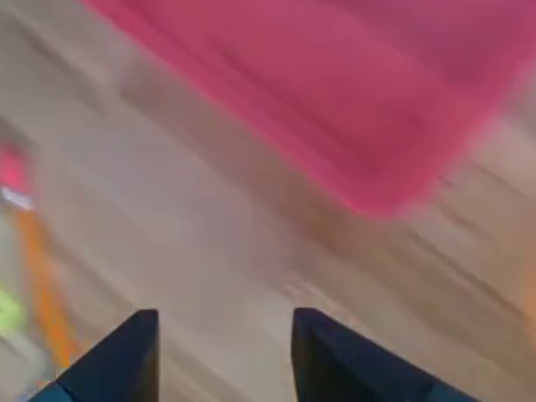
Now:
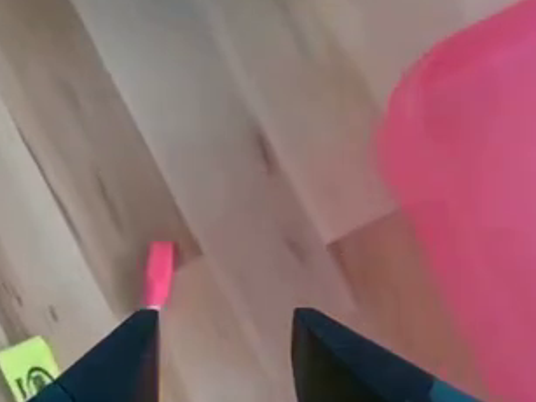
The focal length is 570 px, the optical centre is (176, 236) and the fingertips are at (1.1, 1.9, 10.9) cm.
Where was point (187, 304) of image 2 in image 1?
[51, 191]
